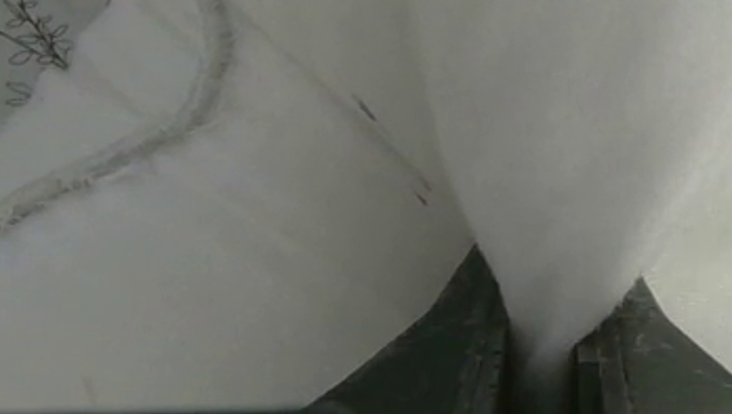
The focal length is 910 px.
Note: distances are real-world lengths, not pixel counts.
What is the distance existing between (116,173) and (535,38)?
8.7 centimetres

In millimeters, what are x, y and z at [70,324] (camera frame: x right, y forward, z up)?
(-51, 180, -21)

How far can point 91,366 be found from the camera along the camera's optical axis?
0.583 feet

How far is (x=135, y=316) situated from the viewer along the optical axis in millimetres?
175

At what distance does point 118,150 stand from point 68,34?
0.268 feet

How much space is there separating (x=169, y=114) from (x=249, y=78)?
1.9cm

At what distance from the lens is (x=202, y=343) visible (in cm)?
16.9

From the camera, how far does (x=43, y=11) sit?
0.244 m

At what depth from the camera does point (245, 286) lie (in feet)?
0.547

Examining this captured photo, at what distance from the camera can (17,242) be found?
0.187m

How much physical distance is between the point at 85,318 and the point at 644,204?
0.345 feet

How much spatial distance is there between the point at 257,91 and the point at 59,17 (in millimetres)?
104

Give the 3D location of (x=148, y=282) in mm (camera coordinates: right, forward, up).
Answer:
(-37, 174, -13)

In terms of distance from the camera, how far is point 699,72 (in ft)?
0.424

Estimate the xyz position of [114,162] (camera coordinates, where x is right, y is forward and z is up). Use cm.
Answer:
(-4.4, 18.0, 0.9)

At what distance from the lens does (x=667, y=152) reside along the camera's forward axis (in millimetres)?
126

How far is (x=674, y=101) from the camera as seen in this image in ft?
0.418

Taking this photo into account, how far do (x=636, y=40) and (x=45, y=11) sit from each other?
0.168m
